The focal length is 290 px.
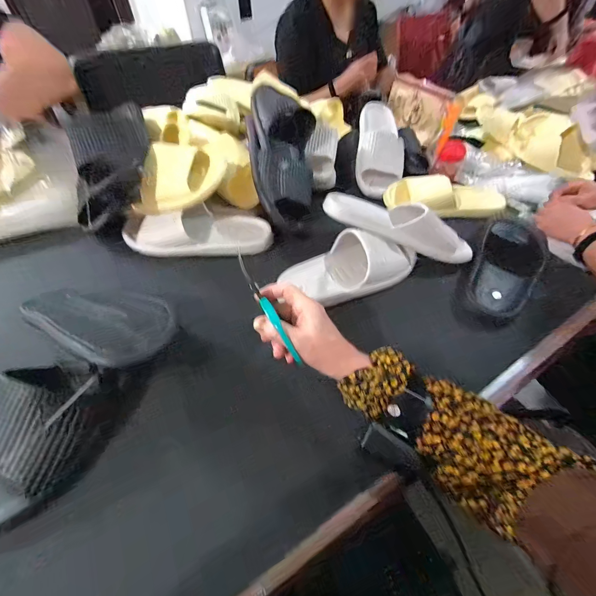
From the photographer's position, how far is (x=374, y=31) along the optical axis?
112.9 cm

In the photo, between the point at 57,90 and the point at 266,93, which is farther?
the point at 57,90

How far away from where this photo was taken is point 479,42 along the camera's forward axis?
4.698 feet

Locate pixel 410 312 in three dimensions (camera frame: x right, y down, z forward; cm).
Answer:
(19.5, 2.5, 49.5)

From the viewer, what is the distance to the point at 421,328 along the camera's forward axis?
48.3 cm

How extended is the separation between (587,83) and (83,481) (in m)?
2.345

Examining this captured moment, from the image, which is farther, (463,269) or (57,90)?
(57,90)

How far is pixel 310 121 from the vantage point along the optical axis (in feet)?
1.815

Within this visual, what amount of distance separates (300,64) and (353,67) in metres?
0.267

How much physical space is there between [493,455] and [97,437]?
0.407 m

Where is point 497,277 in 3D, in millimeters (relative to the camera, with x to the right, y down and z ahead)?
(318, -32, 455)

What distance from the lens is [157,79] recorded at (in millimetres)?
1041

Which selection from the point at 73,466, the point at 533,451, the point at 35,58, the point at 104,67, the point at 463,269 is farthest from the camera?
the point at 104,67

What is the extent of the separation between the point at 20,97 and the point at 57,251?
0.381 meters

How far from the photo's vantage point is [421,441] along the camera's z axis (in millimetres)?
295

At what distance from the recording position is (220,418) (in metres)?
0.378

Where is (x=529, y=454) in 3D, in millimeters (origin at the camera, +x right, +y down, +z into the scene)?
(212, 143, 261)

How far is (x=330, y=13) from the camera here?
3.452 ft

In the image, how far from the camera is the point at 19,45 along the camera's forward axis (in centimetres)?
60.8

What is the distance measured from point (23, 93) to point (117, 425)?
760 millimetres

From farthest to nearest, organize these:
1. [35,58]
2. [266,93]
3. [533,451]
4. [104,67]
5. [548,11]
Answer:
[548,11] > [104,67] > [35,58] > [266,93] > [533,451]

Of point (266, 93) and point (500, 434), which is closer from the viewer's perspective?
point (500, 434)

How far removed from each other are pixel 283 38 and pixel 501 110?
83.0 cm
